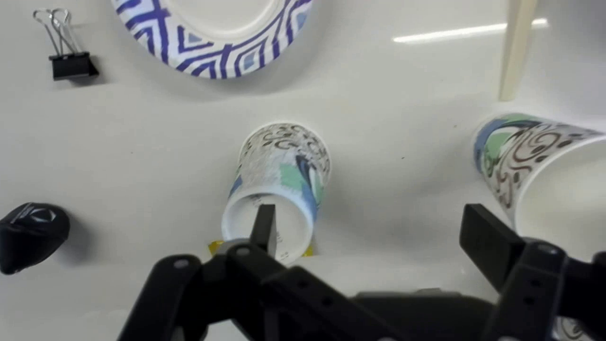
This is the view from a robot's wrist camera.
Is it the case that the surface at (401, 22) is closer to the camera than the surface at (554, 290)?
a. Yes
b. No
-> b.
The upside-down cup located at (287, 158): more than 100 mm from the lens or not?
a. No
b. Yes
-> b.
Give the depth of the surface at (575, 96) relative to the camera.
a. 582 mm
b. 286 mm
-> b.
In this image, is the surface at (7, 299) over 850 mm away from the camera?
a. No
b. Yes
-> a.
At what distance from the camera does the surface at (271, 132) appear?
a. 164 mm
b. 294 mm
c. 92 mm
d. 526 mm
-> b.
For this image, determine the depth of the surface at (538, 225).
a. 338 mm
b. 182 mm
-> a.
